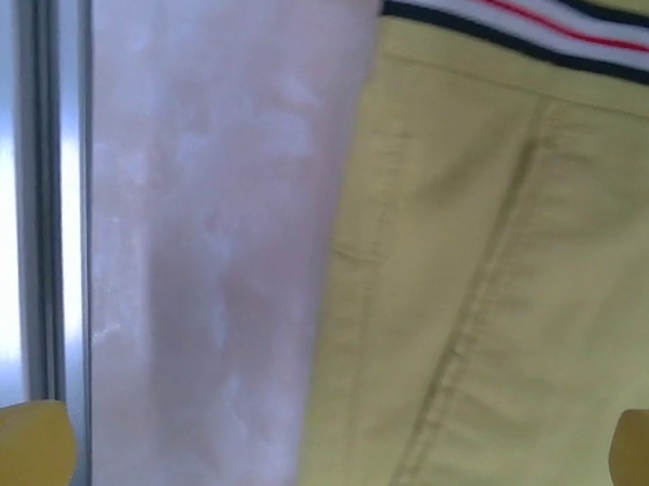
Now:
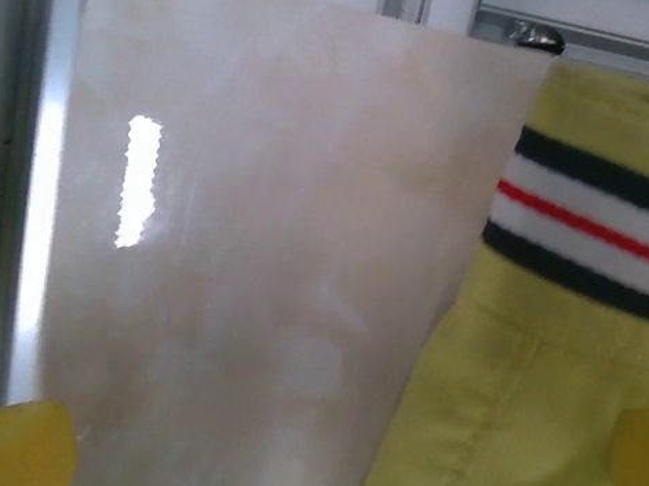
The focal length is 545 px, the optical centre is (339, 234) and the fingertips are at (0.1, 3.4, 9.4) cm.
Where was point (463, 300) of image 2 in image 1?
[378, 58]
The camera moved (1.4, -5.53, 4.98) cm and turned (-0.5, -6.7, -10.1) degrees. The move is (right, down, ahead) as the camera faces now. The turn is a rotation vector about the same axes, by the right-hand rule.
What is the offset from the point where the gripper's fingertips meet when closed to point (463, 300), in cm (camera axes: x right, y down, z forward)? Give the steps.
In image 1: (378, 58)
Lens distortion: small
With the camera's turn undone = (378, 58) rotated by (0.5, 6.7, 10.1) degrees = (474, 65)
Shift in y = 65 − 300 = -235 px
Pixels from centre = 65 − 234 = -169 px
Depth = (focal length × move down − pixels from centre × move ahead) / shift = (545 × (-5.53) − (-169) × 4.98) / (-235) = (-3013.85 − (-841.62)) / (-235) = -2172.23 / (-235) = 9.2 cm
Right of the camera = (x − centre x) × depth / focal length = (463 − 339) × 9.2 / 545 = 2.1 cm
Down from the camera = (y − centre y) × depth / focal length = (300 − 234) × 9.2 / 545 = 1.1 cm
Offset = (right, down, depth) − fingertips = (2.1, 1.1, 9.2) − (0.1, 3.4, 9.4) = (2.0, -2.3, -0.2) cm
Between the fingers? no
